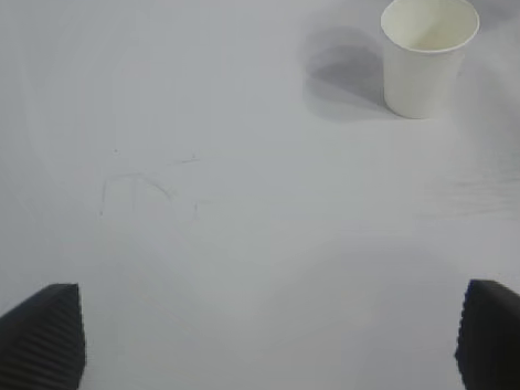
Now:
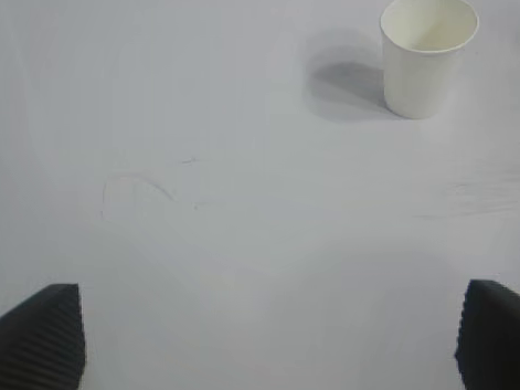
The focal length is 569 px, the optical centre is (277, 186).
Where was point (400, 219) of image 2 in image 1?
[399, 219]
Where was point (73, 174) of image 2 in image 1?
[72, 173]
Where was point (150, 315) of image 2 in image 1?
[149, 315]
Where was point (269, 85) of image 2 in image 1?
[269, 85]
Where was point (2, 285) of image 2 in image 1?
[1, 285]
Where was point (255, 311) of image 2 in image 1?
[254, 311]
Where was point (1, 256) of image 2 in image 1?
[0, 256]
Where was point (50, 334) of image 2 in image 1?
on the gripper
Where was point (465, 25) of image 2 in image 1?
[465, 25]
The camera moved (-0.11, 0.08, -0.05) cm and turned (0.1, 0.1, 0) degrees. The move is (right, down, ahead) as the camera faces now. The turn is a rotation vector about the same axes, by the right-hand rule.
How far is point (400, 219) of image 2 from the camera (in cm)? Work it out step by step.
In image 1: (399, 219)
Lens distortion: small
Without the rotation = (399, 219) rotated by (-0.1, -0.1, 0) degrees = (398, 220)
Parallax in x = 398 − 400 = -2 px, too small to triangulate
Depth by eye ≈ 42.3 cm
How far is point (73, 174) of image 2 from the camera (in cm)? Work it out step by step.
In image 1: (72, 173)
Lens distortion: small
Without the rotation = (72, 173) rotated by (-0.1, -0.1, 0) degrees = (71, 174)
Parallax in x = 71 − 73 = -2 px, too small to triangulate
Depth by eye ≈ 47.5 cm
